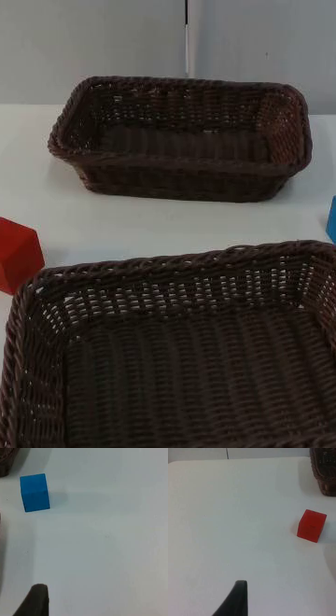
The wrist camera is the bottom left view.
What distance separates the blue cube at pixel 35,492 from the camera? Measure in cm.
I'd say 50.1 centimeters.

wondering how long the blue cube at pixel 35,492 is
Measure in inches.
Roughly 2.7 inches.

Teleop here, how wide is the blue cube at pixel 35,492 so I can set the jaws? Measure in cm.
Best guess: 4.8 centimeters.

